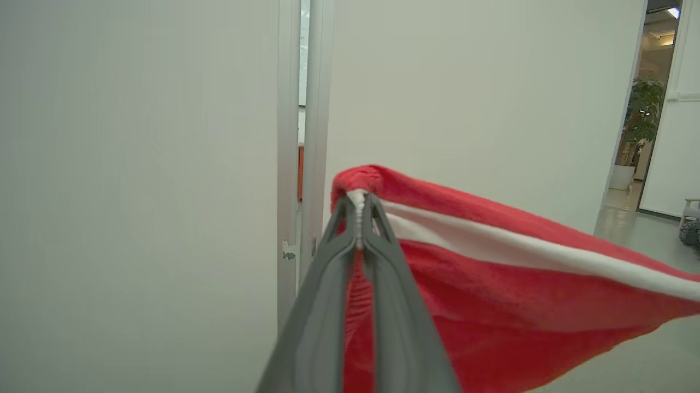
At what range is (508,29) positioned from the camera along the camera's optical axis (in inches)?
20.91

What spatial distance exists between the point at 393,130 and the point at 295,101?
182mm

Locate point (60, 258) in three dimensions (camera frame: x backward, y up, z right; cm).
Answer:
(-34.9, -10.1, -40.6)

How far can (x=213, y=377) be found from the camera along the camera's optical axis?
466 mm

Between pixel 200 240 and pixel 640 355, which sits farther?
pixel 640 355

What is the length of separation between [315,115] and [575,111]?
0.65m

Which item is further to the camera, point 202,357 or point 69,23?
point 202,357

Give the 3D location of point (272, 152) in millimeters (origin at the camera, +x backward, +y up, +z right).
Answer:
(-419, 54, -123)

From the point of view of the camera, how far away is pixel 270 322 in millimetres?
483

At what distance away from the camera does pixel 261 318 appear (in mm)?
475

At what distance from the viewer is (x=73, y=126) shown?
324mm

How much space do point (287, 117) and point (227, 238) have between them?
8.48 inches

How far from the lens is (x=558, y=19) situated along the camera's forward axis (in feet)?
1.89

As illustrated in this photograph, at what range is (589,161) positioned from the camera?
72.4 centimetres

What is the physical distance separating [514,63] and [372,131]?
0.36 m

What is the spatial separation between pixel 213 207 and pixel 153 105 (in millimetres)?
161

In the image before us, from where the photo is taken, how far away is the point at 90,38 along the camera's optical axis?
1.019 ft

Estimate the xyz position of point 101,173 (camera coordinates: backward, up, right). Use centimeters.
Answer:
(-34.6, 1.7, -33.6)

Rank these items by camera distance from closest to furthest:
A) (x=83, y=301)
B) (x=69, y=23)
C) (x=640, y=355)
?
1. (x=69, y=23)
2. (x=83, y=301)
3. (x=640, y=355)

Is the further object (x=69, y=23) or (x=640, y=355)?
(x=640, y=355)

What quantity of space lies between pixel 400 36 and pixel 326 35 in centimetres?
13.4

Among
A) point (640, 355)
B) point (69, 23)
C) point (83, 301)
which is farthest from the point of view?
point (640, 355)

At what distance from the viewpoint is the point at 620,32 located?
2.045 feet
